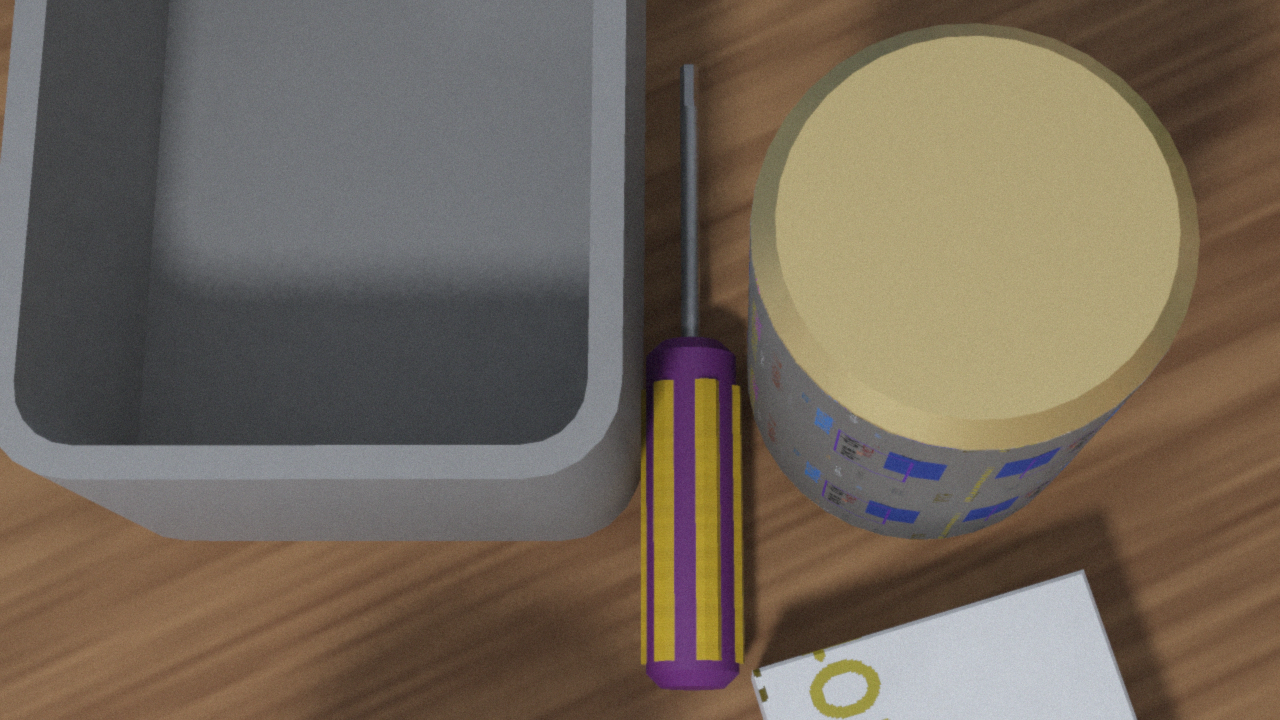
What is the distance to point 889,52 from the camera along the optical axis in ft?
1.055

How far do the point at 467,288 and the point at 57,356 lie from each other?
0.094 meters

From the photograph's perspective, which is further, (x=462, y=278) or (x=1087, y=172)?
(x=462, y=278)

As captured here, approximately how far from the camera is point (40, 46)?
1.198 ft

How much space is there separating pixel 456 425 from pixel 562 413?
0.023 meters

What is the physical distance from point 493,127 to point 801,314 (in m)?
0.145

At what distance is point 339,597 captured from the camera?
415 millimetres

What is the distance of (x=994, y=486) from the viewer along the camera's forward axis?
347 mm

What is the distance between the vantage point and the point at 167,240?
0.433 meters

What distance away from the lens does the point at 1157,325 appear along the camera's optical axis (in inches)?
12.14

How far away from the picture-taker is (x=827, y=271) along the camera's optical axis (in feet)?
1.026

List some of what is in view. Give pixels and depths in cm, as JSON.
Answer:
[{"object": "can", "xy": [959, 274], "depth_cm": 31.2}]

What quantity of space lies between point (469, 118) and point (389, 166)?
0.070ft

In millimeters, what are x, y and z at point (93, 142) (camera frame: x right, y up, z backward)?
(-113, 45, -394)

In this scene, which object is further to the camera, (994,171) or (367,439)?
(367,439)

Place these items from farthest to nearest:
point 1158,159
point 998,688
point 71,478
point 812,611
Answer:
1. point 812,611
2. point 998,688
3. point 71,478
4. point 1158,159

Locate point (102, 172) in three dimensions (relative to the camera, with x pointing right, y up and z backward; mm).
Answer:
(-112, 39, -399)

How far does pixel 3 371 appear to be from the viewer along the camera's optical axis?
0.350 metres
